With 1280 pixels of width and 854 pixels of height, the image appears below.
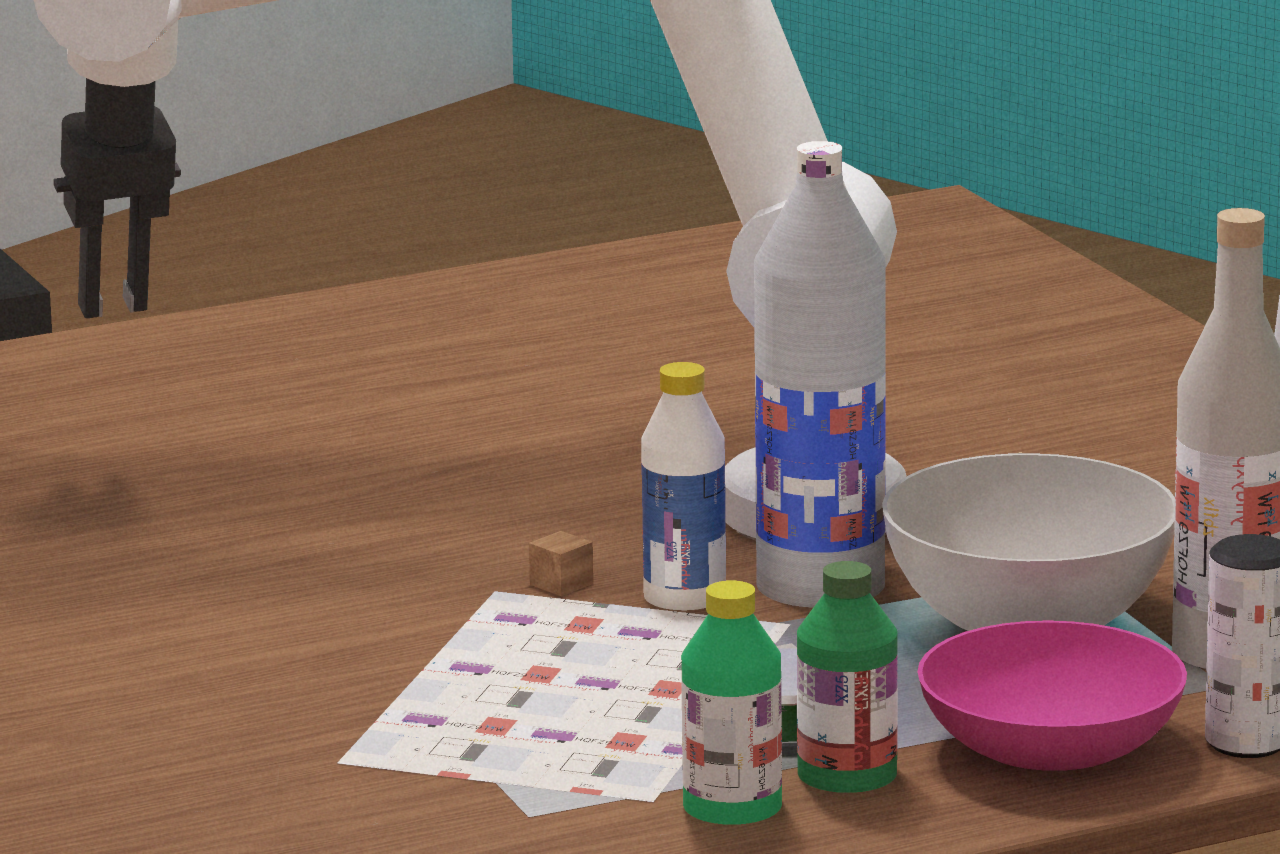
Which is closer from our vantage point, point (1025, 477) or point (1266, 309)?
point (1025, 477)

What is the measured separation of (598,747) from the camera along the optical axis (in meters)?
3.385

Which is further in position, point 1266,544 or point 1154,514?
point 1154,514

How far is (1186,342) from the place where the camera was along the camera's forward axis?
4.084m

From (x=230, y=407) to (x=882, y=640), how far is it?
33.05 inches

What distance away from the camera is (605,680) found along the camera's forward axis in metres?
3.485

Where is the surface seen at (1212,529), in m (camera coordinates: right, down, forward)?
(0.371, 0.066, 3.454)

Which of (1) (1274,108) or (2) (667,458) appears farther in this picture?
(1) (1274,108)

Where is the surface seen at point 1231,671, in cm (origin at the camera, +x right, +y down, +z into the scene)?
(37.0, 15.3, 333.5)

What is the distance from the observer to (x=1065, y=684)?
134.93 inches

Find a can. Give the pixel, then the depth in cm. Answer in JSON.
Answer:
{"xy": [1244, 647], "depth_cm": 332.6}

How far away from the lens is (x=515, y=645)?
3543 millimetres

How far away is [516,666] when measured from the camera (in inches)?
138.17

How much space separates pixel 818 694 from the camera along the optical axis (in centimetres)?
329.8

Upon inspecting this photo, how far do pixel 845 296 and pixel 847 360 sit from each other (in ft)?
0.148

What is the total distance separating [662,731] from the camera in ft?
11.177

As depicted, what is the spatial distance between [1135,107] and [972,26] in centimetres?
27.8

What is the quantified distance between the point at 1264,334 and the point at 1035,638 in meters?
0.245
